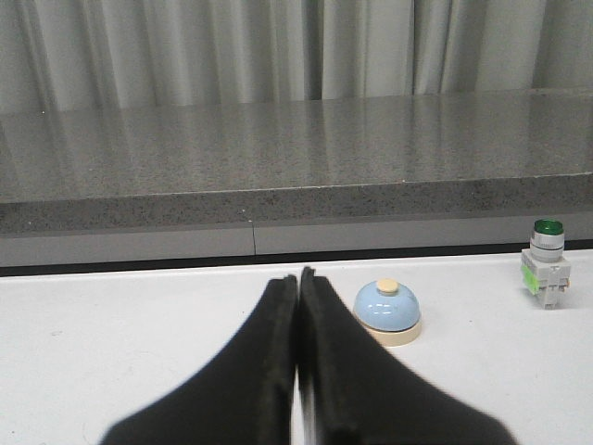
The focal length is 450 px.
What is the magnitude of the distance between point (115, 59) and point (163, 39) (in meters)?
0.119

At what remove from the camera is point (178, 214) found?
520mm

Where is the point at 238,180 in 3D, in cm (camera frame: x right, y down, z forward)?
(-7.0, -2.6, 54.4)

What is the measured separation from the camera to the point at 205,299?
0.482 metres

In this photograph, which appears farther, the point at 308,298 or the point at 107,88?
the point at 107,88

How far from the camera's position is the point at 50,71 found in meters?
1.056

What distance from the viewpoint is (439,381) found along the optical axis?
35.9cm

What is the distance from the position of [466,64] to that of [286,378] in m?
1.140

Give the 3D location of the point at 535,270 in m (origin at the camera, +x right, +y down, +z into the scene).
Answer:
(0.221, 0.063, 0.426)

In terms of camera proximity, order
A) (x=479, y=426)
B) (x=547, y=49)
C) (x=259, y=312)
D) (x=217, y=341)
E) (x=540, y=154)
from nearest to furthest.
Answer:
(x=479, y=426), (x=259, y=312), (x=217, y=341), (x=540, y=154), (x=547, y=49)

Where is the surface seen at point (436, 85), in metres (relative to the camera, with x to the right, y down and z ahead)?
(0.329, -0.273, 1.075)

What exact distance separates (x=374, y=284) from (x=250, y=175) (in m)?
0.214

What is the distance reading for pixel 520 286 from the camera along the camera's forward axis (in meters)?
0.474

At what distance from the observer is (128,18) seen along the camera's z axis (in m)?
1.025

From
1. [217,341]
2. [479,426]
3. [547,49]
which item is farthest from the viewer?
[547,49]

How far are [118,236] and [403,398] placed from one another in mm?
524

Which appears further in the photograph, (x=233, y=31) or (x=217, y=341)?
(x=233, y=31)

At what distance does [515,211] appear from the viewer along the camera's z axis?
1.697ft

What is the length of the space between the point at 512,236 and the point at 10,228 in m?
0.580

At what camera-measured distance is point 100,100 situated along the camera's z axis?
1124 millimetres

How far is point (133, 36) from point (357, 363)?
1116 mm

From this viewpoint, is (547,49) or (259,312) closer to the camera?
(259,312)

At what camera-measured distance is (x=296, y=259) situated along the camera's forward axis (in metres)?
0.553
